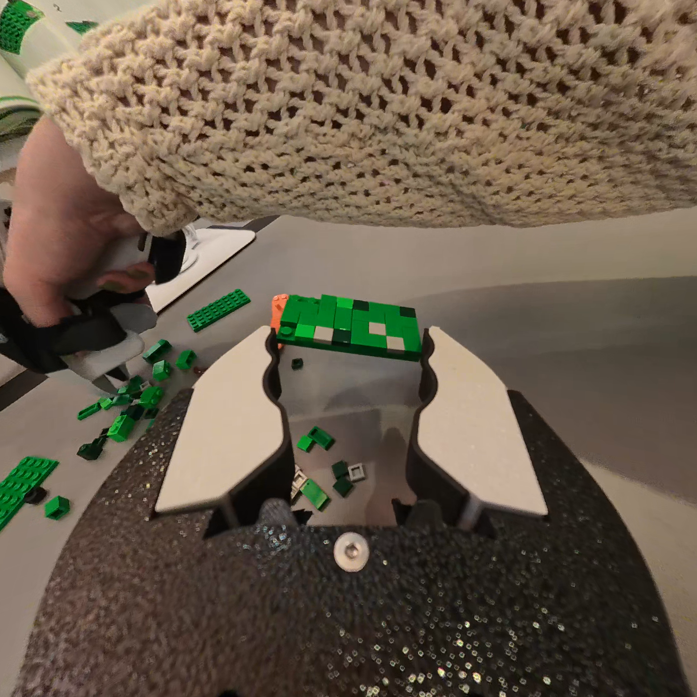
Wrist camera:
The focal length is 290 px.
Input: From the camera, how far is the long green plate at pixel <219, 310>?
A: 0.308 m B: 0.454 m
Output: A
Input: how far the cream knitted sleeve at pixel <377, 113> from pixel <438, 433>
A: 0.374 m B: 0.068 m C: 0.212 m D: 0.120 m
Output: D
Input: the camera and pixel <513, 468> more than 0.03 m apart?
A: Yes B: No
Output: A
Input: Which is further off, pixel <186, 321> or the green tiled plate at pixel <350, 326>?
A: pixel <186, 321> B: the green tiled plate at pixel <350, 326>
Output: A
Input: Would you say the cream knitted sleeve at pixel <377, 113> or pixel <592, 363> is farther from the camera?
A: the cream knitted sleeve at pixel <377, 113> B: pixel <592, 363>
Output: B
